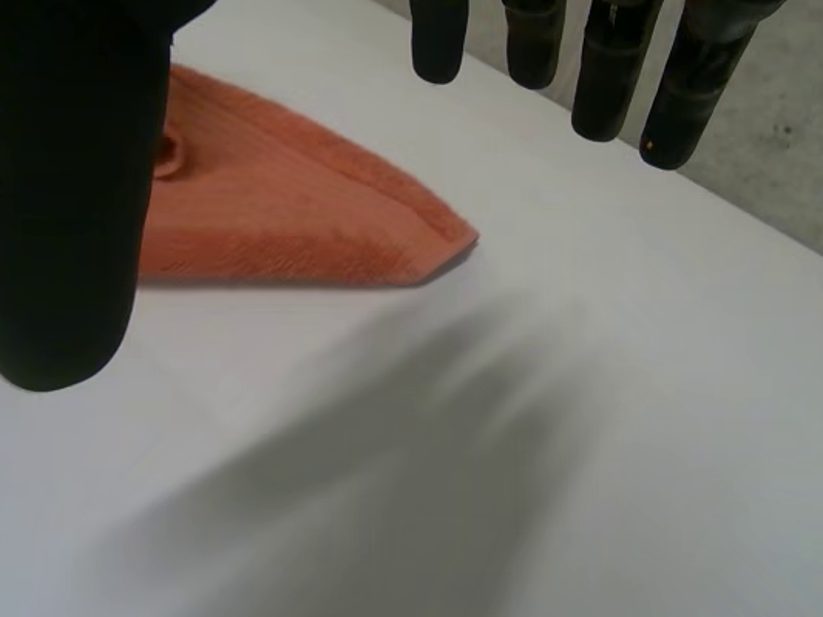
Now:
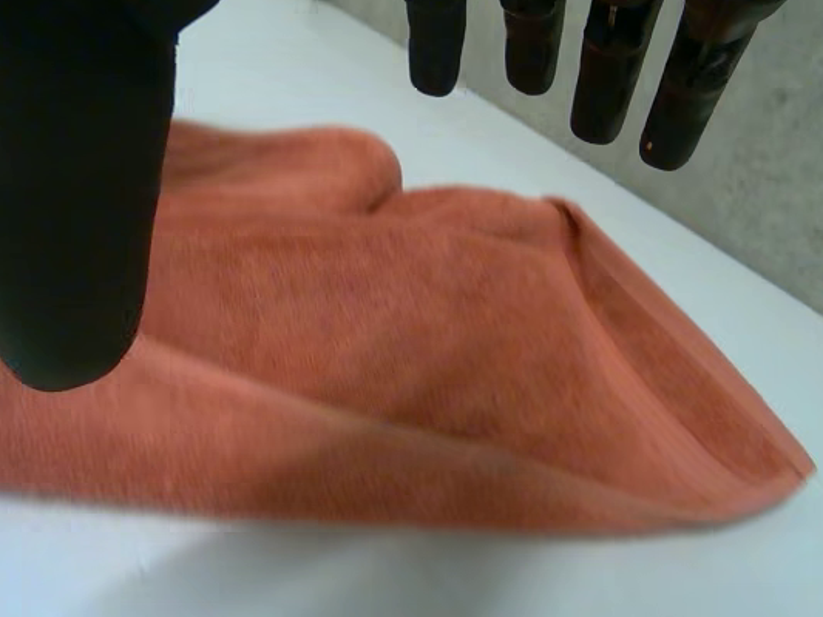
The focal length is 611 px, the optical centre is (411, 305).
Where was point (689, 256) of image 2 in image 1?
[632, 173]
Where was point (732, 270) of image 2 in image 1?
[677, 185]
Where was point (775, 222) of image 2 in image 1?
[719, 131]
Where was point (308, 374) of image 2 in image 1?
moved
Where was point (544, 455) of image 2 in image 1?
moved
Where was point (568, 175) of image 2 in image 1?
[502, 94]
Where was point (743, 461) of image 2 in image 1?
moved
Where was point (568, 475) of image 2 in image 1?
moved
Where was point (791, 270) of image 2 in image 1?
[737, 181]
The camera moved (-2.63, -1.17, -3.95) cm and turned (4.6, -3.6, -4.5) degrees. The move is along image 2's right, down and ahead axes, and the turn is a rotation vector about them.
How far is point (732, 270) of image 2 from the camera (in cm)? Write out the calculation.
Match in image 1: (677, 185)
Lens distortion: small
Without the rotation = (677, 185) rotated by (-4.6, 3.6, 4.5) degrees = (728, 255)
Disparity in y = 255 − 270 = -15 px
Pixels from centre = 255 − 305 = -50 px
Depth = (focal length × move down − pixels from centre × move ahead) / disparity = (611 × (-1.17) − (-50) × (-3.95)) / (-15) = (-714.87 − 197.5) / (-15) = -912.37 / (-15) = 60.8 cm
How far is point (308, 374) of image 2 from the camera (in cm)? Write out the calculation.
Match in image 1: it moved, so can't triangulate
Depth by eye ≈ 25.8 cm
